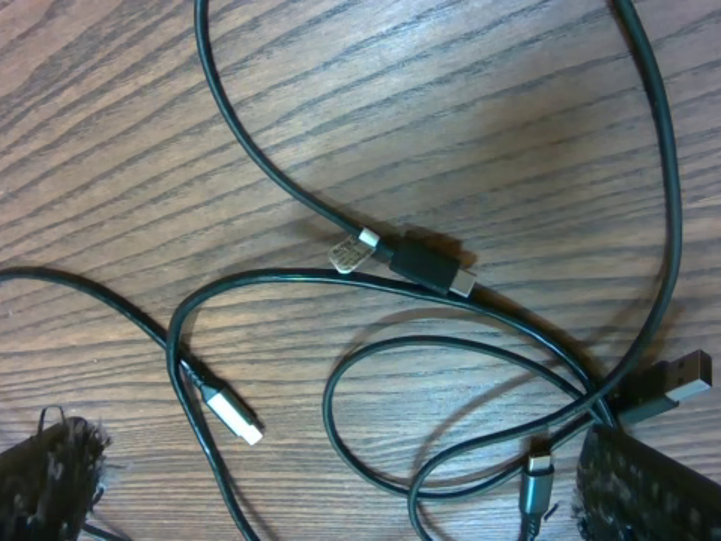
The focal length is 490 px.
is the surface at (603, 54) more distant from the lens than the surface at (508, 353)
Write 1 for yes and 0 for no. 0
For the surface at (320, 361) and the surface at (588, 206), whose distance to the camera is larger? The surface at (320, 361), by depth.
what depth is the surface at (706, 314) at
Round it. Looks like 15 cm.
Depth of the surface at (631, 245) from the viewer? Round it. I'd say 15 cm.
